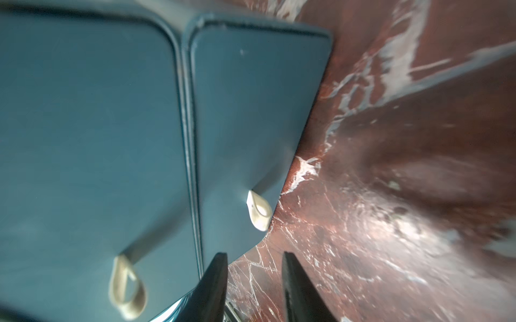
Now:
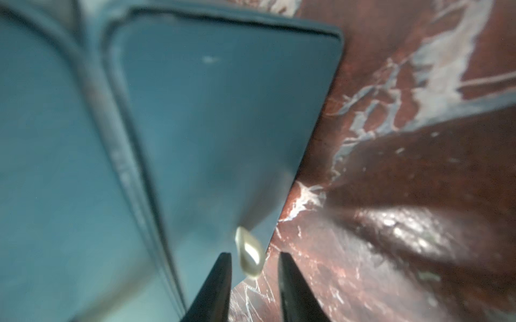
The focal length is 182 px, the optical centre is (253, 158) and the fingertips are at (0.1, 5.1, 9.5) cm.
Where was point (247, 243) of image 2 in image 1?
[257, 204]
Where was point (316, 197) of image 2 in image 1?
[312, 168]
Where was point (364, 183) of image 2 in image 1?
[349, 150]
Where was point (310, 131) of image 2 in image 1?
[308, 112]
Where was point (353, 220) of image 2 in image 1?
[341, 182]
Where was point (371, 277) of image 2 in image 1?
[355, 228]
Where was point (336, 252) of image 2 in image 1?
[329, 212]
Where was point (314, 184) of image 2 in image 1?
[310, 157]
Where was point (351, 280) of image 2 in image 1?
[341, 234]
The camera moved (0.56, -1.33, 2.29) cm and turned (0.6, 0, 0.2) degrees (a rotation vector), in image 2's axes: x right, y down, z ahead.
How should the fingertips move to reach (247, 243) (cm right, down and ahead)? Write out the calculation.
Same point in image 1: (257, 204)
Lens distortion: small
Corrected for the turn = (257, 204) rotated by (-0.6, 0, -0.2) degrees = (257, 206)
Parallax in y = 206 − 243 = -37 px
Pixels from centre = 206 − 158 = 48 px
Depth = (focal length × move down − pixels from centre × move ahead) / parallax = (182 × (-1.33) − 48 × 2.29) / (-37) = (-242.06 − 109.92) / (-37) = -351.98 / (-37) = 9.5 cm
Right of the camera ≈ -0.3 cm
Down from the camera ≈ 4.2 cm
Offset = (right, down, depth) − fingertips = (-0.3, 4.2, 9.5) − (0.1, 5.1, 9.5) = (-0.4, -0.9, 0.0) cm
Would the fingertips close on that exact spot? yes
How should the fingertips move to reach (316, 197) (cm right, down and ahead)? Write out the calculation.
Same point in image 1: (312, 168)
Lens distortion: small
Corrected for the turn = (312, 168) rotated by (-0.6, 0, -0.2) degrees = (312, 170)
Parallax in y = 170 − 197 = -27 px
Pixels from centre = 170 − 158 = 12 px
Depth = (focal length × move down − pixels from centre × move ahead) / parallax = (182 × (-1.33) − 12 × 2.29) / (-27) = (-242.06 − 27.48) / (-27) = -269.54 / (-27) = 10.0 cm
Right of the camera = (x − centre x) × depth / focal length = (316 − 253) × 10.0 / 182 = 3.5 cm
Down from the camera = (y − centre y) × depth / focal length = (197 − 158) × 10.0 / 182 = 2.1 cm
Offset = (right, down, depth) − fingertips = (3.5, 2.1, 10.0) − (0.1, 5.1, 9.5) = (3.4, -3.0, 0.5) cm
Would the fingertips close on that exact spot? no
